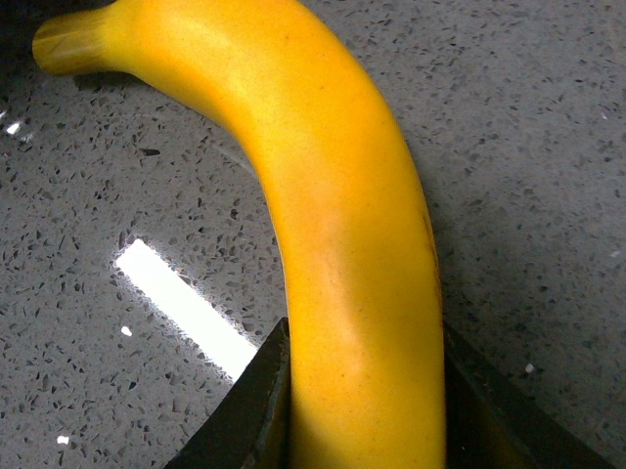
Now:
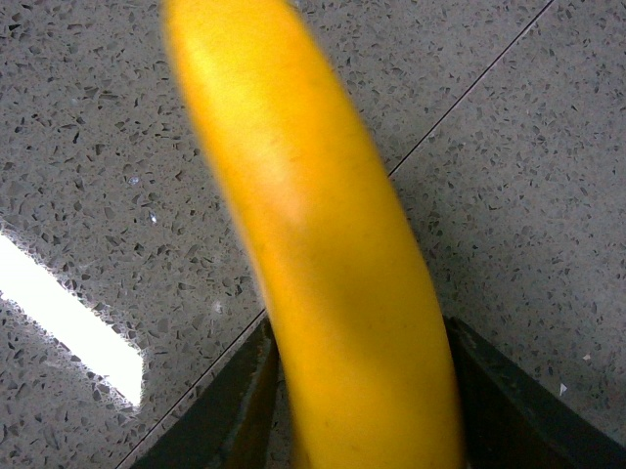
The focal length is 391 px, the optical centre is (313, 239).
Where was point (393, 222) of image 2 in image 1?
moved
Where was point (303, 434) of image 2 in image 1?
moved
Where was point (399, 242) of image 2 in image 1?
moved
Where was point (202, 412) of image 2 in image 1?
on the gripper
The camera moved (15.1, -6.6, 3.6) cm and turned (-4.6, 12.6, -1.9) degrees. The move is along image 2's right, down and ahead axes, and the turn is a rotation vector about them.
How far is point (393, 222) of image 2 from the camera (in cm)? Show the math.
Same point in image 1: it moved, so can't triangulate
Depth by eye ≈ 8.3 cm
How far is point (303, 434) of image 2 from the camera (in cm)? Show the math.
Same point in image 1: it moved, so can't triangulate
Depth by eye ≈ 8.0 cm
